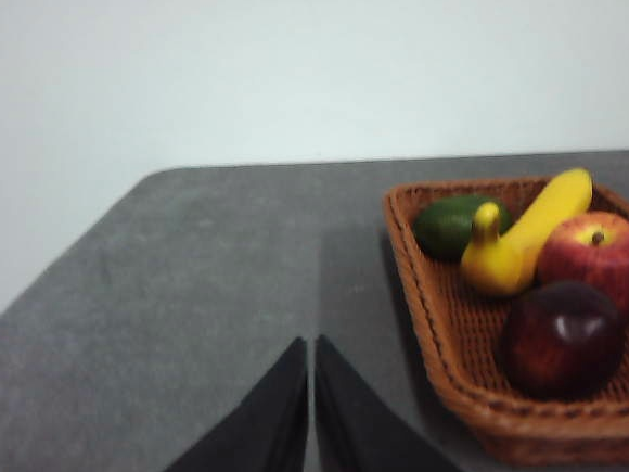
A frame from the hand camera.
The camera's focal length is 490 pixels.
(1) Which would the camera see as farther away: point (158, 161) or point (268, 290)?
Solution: point (158, 161)
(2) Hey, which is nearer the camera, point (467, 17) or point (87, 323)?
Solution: point (87, 323)
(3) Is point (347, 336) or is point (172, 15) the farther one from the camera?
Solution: point (172, 15)
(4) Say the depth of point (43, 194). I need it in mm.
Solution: 755
